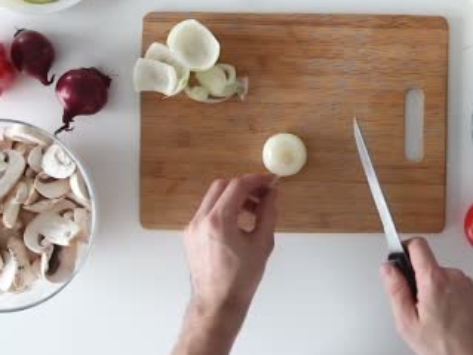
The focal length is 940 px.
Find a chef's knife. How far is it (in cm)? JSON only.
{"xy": [384, 213], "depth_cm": 104.7}
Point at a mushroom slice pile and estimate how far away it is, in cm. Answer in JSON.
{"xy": [8, 214], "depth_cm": 110.1}
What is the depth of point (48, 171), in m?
1.12
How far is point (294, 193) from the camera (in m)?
1.16
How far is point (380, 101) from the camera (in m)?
1.15
